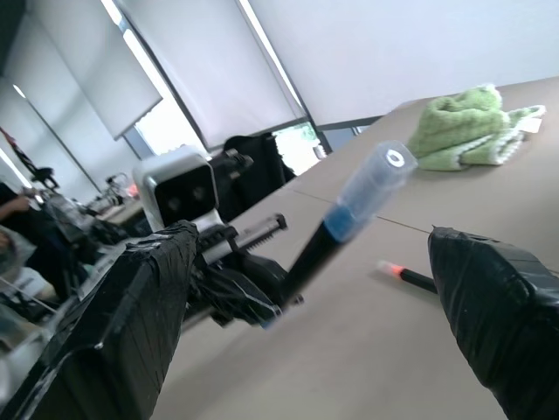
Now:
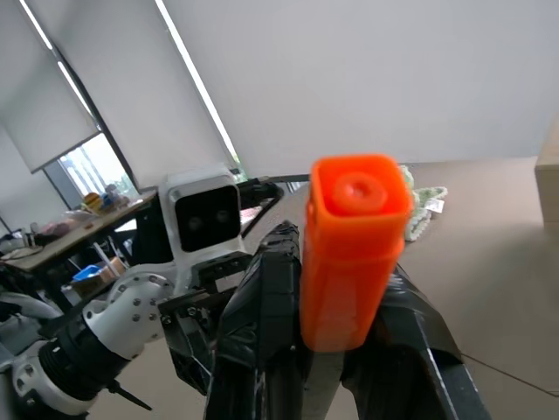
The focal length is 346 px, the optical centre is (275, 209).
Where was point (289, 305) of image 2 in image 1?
on the gripper
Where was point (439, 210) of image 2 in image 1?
[535, 130]
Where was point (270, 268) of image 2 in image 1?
on the gripper
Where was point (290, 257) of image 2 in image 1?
on the gripper
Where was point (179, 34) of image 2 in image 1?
out of view
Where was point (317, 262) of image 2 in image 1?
on the gripper
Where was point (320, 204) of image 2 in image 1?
moved
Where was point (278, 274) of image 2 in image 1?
on the gripper
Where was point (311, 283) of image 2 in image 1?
on the gripper
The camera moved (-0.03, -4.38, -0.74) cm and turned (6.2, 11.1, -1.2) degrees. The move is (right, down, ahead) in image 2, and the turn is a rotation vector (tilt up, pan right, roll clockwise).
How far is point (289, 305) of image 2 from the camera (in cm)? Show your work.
In image 1: it moves with the camera, so can't triangulate
Depth ≈ 6.3 cm
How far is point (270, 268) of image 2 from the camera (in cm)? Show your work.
In image 1: it moves with the camera, so can't triangulate
Depth ≈ 7.1 cm
